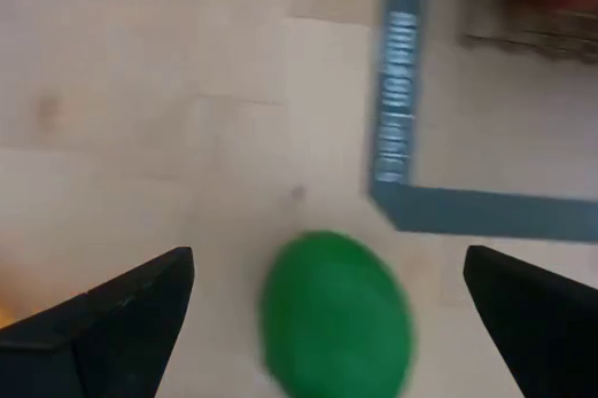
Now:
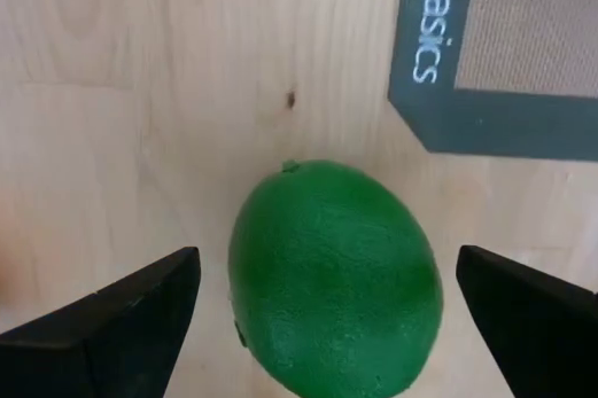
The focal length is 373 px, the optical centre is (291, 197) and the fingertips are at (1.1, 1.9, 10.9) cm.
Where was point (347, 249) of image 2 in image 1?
[346, 294]
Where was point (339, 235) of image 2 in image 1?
[341, 284]
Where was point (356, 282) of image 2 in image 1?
[353, 319]
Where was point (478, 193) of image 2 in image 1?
[435, 261]
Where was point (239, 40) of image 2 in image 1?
[263, 154]
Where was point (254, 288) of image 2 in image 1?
[276, 324]
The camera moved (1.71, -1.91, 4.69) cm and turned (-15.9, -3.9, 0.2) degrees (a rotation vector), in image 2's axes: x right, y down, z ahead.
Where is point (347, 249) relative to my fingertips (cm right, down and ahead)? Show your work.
Same point in image 1: (346, 294)
Lens distortion: small
With the camera's turn undone = (346, 294) rotated by (15.9, 3.9, -0.2) degrees = (370, 189)
Parallax in y = 189 − 249 = -60 px
Pixels from centre = 189 − 197 = -8 px
Depth = (focal length × move down − pixels from centre × move ahead) ÷ parallax = (373 × (-1.91) − (-8) × 4.69) ÷ (-60) = (-712.43 − (-37.52)) ÷ (-60) = -674.91 ÷ (-60) = 11.2 cm
Right of the camera = (x − centre x) × depth ÷ focal length = (347 − 291) × 11.2 ÷ 373 = 1.7 cm
Down from the camera = (y − centre y) × depth ÷ focal length = (249 − 197) × 11.2 ÷ 373 = 1.6 cm
From the fingertips = (right, down, depth) − fingertips = (1.7, 1.6, 11.2) − (1.1, 1.9, 10.9) = (0.6, -0.3, 0.3) cm
Is that point where the fingertips would close? yes
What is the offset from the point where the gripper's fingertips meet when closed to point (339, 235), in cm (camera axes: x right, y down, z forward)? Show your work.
Same point in image 1: (341, 284)
Lens distortion: small
With the camera's turn undone = (341, 284) rotated by (15.9, 3.9, -0.2) degrees = (366, 179)
Parallax in y = 179 − 235 = -56 px
Pixels from centre = 179 − 197 = -18 px
Depth = (focal length × move down − pixels from centre × move ahead) ÷ parallax = (373 × (-1.91) − (-18) × 4.69) ÷ (-56) = (-712.43 − (-84.42)) ÷ (-56) = -628.01 ÷ (-56) = 11.2 cm
Right of the camera = (x − centre x) × depth ÷ focal length = (339 − 291) × 11.2 ÷ 373 = 1.4 cm
Down from the camera = (y − centre y) × depth ÷ focal length = (235 − 197) × 11.2 ÷ 373 = 1.1 cm
From the fingertips = (right, down, depth) − fingertips = (1.4, 1.1, 11.2) − (1.1, 1.9, 10.9) = (0.3, -0.8, 0.3) cm
Is that point where the fingertips would close? maybe
